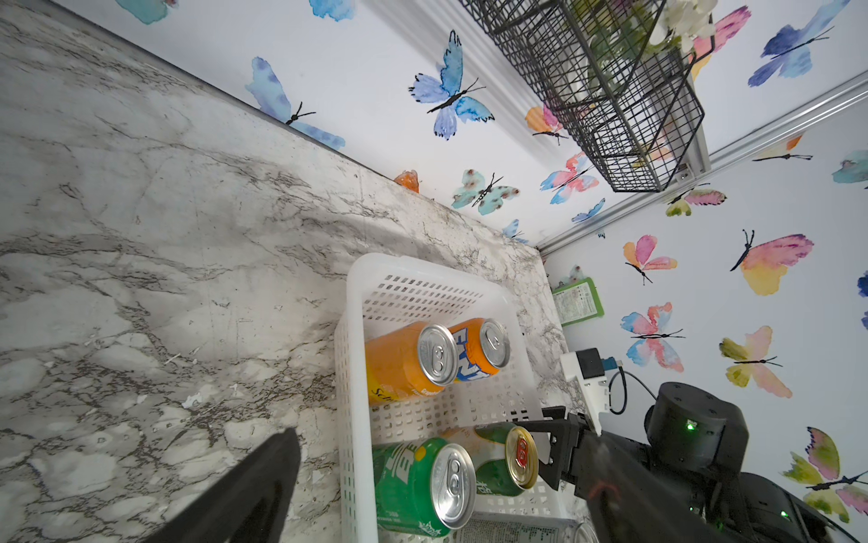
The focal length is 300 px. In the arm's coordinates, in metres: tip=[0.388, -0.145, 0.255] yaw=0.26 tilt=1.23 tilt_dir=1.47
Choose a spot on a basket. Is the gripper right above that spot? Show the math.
Basket: at (402, 291)
Spot straight below the gripper: (225, 482)
Gap right in the image ~ 0.094 m
Gap up in the image ~ 0.166 m
Image right, in the arm's axes = (cos(yaw), sin(yaw)) = (cos(0.26), sin(0.26)) = (0.966, 0.257)
Image up, in the arm's axes = (-sin(yaw), cos(yaw)) = (-0.257, 0.966)
Move = gap right * image right + gap up * image up = 0.094 * (0.966, 0.257) + 0.166 * (-0.257, 0.966) = (0.048, 0.185) m
New position = tip + move = (0.388, -0.145) + (0.048, 0.185) = (0.436, 0.040) m
Length of the move = sqrt(0.048**2 + 0.185**2) = 0.191 m
Lined up (within 0.02 m)? 0.191 >= 0.02, so no
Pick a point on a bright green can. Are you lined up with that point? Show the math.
Bright green can: at (423, 472)
Spot straight below the gripper: (225, 482)
Gap right in the image ~ 0.102 m
Gap up in the image ~ 0.006 m
Image right, in the arm's axes = (cos(yaw), sin(yaw)) = (cos(0.26), sin(0.26)) = (0.966, 0.257)
Image up, in the arm's axes = (-sin(yaw), cos(yaw)) = (-0.257, 0.966)
Move = gap right * image right + gap up * image up = 0.102 * (0.966, 0.257) + 0.006 * (-0.257, 0.966) = (0.097, 0.032) m
New position = tip + move = (0.388, -0.145) + (0.097, 0.032) = (0.485, -0.113) m
Length of the move = sqrt(0.097**2 + 0.032**2) = 0.102 m
Lined up (within 0.02 m)? 0.102 >= 0.02, so no
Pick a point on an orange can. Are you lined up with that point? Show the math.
Orange can: at (411, 359)
Spot straight below the gripper: (225, 482)
Gap right in the image ~ 0.082 m
Gap up in the image ~ 0.081 m
Image right, in the arm's axes = (cos(yaw), sin(yaw)) = (cos(0.26), sin(0.26)) = (0.966, 0.257)
Image up, in the arm's axes = (-sin(yaw), cos(yaw)) = (-0.257, 0.966)
Move = gap right * image right + gap up * image up = 0.082 * (0.966, 0.257) + 0.081 * (-0.257, 0.966) = (0.058, 0.099) m
New position = tip + move = (0.388, -0.145) + (0.058, 0.099) = (0.446, -0.046) m
Length of the move = sqrt(0.058**2 + 0.099**2) = 0.115 m
Lined up (within 0.02 m)? 0.115 >= 0.02, so no
